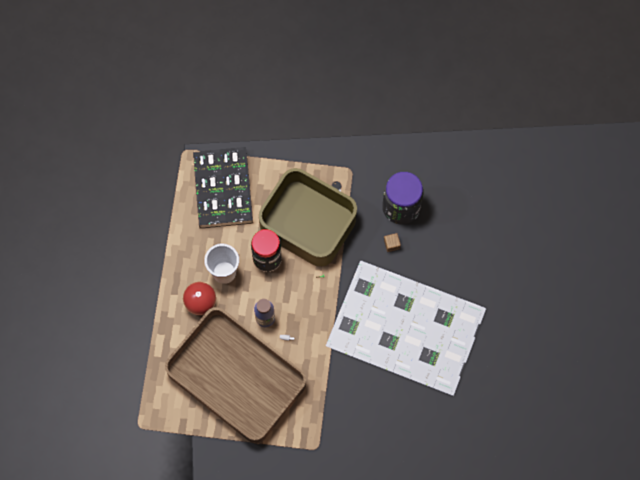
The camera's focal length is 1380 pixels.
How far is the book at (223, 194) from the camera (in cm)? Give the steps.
True size ~ 18.1 cm
Edge pixels: (219, 149), (226, 225)
Size in the image = sqrt((226 - 219)**2 + (225 - 149)**2) = 76 px
Depth = focal length * true size / size in the image = 1380 * 18.1 / 76 = 328.7 cm
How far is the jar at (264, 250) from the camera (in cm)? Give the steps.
True size ~ 6.2 cm
Edge pixels: (251, 251), (280, 249)
Size in the image = sqrt((280 - 251)**2 + (251 - 249)**2) = 29 px
Depth = focal length * true size / size in the image = 1380 * 6.2 / 29 = 295.0 cm
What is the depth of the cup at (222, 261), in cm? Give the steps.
True size ~ 8.2 cm
Edge pixels: (212, 247), (234, 277)
Size in the image = sqrt((234 - 212)**2 + (277 - 247)**2) = 37 px
Depth = focal length * true size / size in the image = 1380 * 8.2 / 37 = 305.8 cm
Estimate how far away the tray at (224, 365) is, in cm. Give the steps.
True size ~ 27.7 cm
Edge pixels: (187, 335), (284, 413)
Size in the image = sqrt((284 - 187)**2 + (413 - 335)**2) = 124 px
Depth = focal length * true size / size in the image = 1380 * 27.7 / 124 = 308.3 cm
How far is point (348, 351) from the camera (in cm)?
302.0
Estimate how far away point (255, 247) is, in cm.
296.9
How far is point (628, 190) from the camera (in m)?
3.142
